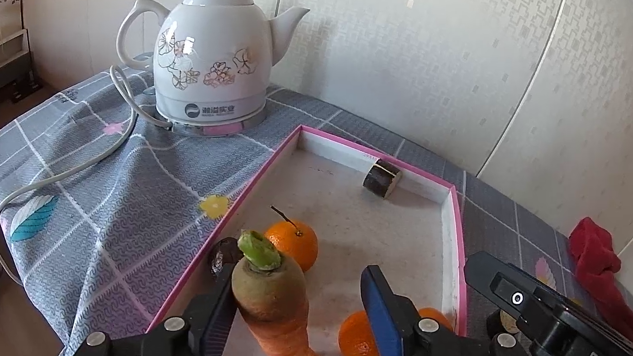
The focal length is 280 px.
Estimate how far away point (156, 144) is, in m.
0.27
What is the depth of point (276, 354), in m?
0.12
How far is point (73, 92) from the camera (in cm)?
34.5
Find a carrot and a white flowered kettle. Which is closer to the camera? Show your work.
Carrot: pixel (268, 280), depth ≈ 9.1 cm
White flowered kettle: pixel (217, 47), depth ≈ 24.4 cm
Compare the depths: 9.1 < 24.4
Closer: carrot
